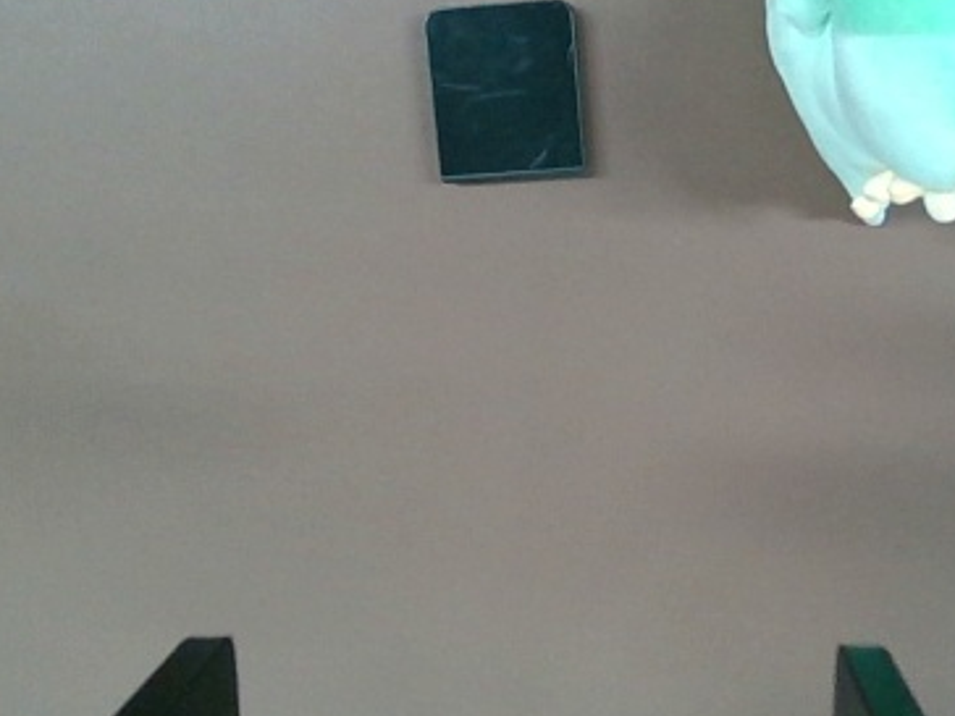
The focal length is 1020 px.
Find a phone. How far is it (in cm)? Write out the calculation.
Location: (505, 93)
Edges: (499, 3), (514, 178)
Apparent size = √((514 − 499)² + (178 − 3)²) = 176 px
Physical size ≈ 8.5 cm
Depth = focal length × physical size / apparent size = 1020 × 8.5 / 176 = 49.3 cm
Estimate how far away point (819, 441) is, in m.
0.541
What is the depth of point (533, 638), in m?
0.570
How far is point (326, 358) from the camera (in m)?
0.537
